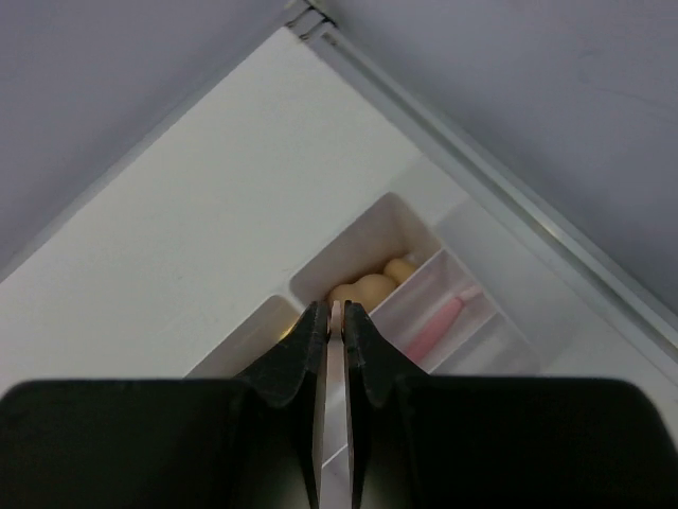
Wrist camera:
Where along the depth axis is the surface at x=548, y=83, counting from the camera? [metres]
~0.293 metres

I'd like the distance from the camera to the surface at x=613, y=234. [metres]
~0.355 metres

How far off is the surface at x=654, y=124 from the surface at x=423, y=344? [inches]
~8.6 inches

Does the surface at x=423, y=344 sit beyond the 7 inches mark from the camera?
yes

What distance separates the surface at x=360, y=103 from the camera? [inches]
~17.3 inches

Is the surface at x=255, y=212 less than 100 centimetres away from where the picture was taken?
yes

